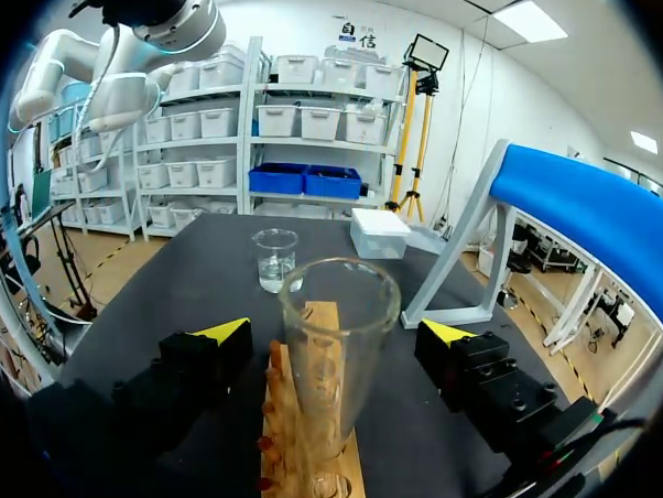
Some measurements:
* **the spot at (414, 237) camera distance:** 52 centimeters.
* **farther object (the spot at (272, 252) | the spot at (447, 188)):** The spot at (447, 188).
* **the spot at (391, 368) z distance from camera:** 24 centimeters.
